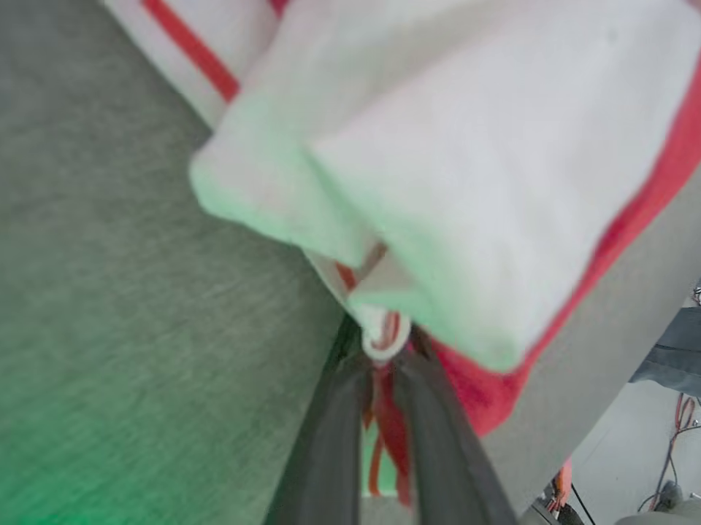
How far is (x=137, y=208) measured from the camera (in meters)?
0.063

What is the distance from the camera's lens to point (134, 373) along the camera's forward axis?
6.9 cm

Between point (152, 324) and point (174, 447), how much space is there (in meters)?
0.027

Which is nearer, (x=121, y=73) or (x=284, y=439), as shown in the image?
(x=121, y=73)

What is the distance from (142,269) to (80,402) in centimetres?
2.6

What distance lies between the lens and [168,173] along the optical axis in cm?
6.4

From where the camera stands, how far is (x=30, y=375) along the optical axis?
6.3 centimetres

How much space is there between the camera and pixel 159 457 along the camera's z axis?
2.99 inches

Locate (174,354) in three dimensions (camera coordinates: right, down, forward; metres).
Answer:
(-0.033, 0.017, 0.071)

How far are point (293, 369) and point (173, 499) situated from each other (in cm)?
3.6

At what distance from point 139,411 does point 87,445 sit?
0.034ft

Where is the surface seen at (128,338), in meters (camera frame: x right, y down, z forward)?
(-0.039, 0.013, 0.068)

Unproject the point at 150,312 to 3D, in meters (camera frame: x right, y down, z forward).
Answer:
(-0.036, 0.009, 0.068)

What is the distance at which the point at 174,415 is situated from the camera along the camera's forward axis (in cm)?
7.4

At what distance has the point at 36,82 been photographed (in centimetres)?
5.5

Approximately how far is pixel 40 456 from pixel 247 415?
0.036m

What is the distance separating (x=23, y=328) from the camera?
0.062 m

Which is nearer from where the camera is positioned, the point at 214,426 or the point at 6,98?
the point at 6,98

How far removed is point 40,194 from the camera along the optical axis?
58mm

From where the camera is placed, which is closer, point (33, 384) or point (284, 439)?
point (33, 384)
